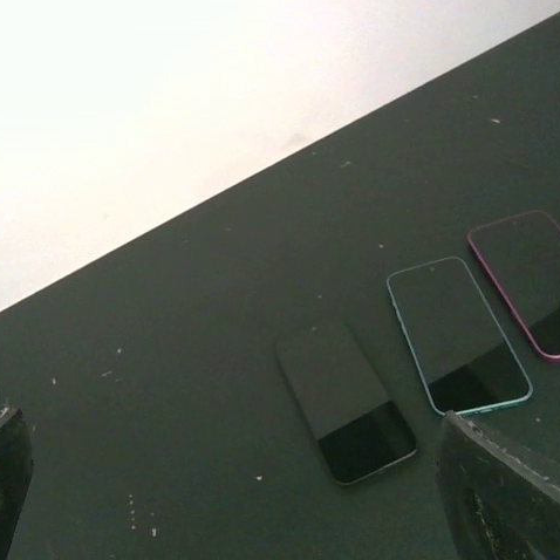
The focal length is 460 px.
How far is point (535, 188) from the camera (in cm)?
45.3
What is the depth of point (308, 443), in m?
0.371
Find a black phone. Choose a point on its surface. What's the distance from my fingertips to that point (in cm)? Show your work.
Where the fingertips would meet: pixel (232, 441), depth ≈ 9.6 cm
Black phone: pixel (347, 401), depth ≈ 37.9 cm
Forward = object depth − fingertip depth = 37.9 − 9.6 = 28.3 cm
Right of the fingertips ≈ 9.6 cm
Down from the fingertips ≈ 6.5 cm
Straight-line distance = √(forward² + right² + down²) = √(28.3² + 9.6² + 6.5²) = 30.6 cm
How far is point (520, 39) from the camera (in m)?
0.625
